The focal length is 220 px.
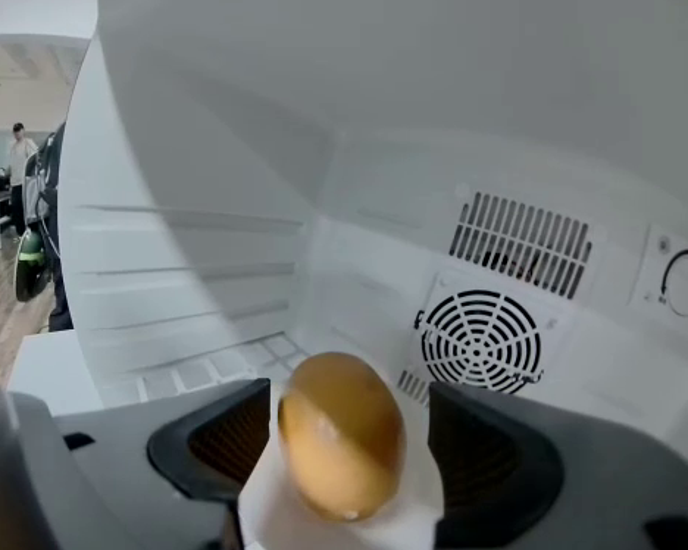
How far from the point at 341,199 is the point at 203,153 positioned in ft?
0.386

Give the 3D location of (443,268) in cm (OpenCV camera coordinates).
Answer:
(7.1, -0.5, 15.2)

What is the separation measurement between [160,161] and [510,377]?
26.2 cm

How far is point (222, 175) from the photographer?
0.442ft

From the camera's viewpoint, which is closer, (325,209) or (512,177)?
(512,177)

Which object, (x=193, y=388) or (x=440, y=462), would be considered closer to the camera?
(x=440, y=462)

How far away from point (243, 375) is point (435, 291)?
162mm

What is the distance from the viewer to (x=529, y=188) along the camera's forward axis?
0.114 metres

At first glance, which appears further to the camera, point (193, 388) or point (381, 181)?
point (381, 181)

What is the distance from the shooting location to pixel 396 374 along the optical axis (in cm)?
17.8

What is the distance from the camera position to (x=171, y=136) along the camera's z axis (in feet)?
0.331

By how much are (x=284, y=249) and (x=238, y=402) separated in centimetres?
14.8

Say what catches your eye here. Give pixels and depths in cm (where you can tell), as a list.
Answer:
- fan grille (485, 340): 13.4 cm
- white wire shelf (184, 374)
- small white plate (343, 544)
- golden-brown bread roll (340, 433)

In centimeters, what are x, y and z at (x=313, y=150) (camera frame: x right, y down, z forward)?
(-2.6, -10.9, 17.9)

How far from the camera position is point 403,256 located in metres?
0.170

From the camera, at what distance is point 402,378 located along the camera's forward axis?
0.175 m

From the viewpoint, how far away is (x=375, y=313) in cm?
18.7

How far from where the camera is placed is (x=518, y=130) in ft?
0.342
